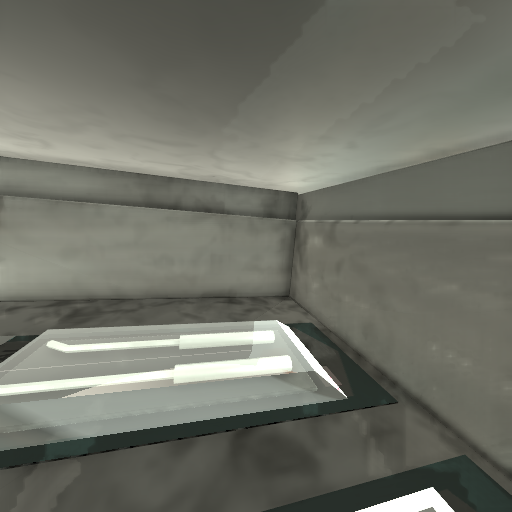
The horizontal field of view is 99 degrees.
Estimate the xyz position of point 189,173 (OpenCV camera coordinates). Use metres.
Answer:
(-0.067, -0.083, 0.218)

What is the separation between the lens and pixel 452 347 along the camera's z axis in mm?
98

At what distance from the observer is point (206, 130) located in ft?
0.367

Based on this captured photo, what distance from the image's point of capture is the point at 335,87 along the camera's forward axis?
7.1cm

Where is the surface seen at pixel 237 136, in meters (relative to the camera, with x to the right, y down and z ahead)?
(-0.010, -0.064, 0.116)

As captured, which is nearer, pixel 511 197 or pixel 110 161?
pixel 511 197

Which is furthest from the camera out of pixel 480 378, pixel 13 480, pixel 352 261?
pixel 352 261

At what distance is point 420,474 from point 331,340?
9.2 centimetres

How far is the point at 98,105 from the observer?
0.094 m

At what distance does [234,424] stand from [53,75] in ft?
0.483

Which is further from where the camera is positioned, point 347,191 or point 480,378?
point 347,191

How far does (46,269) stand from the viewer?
199 millimetres

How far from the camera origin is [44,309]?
185 mm

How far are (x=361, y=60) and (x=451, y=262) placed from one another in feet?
0.303

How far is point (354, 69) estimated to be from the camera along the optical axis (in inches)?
2.45

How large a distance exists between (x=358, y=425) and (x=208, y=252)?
186 mm

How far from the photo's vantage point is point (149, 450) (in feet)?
0.260

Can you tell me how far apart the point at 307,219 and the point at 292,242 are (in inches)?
1.24

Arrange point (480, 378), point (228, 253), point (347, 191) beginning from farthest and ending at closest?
1. point (228, 253)
2. point (347, 191)
3. point (480, 378)

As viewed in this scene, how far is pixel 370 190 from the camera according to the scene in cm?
16.1

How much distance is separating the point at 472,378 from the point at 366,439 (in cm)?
5.1

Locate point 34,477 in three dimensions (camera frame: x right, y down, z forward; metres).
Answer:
(-0.070, 0.070, 0.069)

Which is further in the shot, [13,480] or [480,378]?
[480,378]
